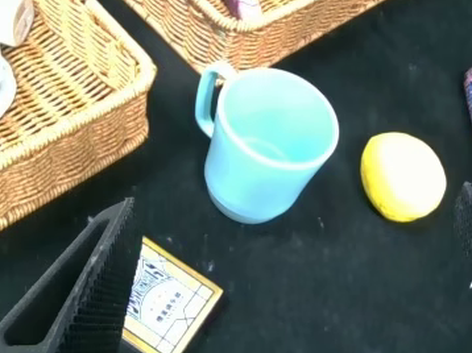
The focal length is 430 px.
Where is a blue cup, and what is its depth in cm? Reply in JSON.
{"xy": [273, 131], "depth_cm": 32.3}
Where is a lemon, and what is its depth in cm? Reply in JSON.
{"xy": [405, 181], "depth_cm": 34.1}
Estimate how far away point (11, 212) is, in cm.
27.6
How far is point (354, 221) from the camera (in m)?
0.362
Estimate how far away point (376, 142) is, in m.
0.357
